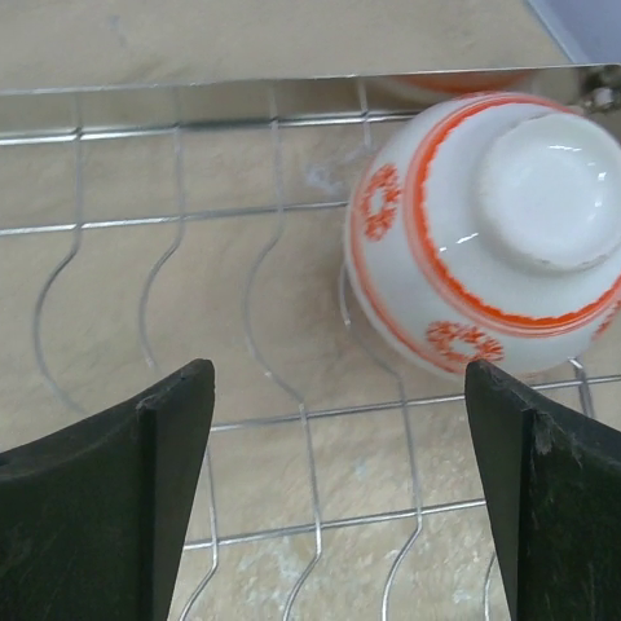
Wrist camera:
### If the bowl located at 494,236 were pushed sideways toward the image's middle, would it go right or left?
left

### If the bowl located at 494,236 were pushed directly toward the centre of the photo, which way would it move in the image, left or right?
left

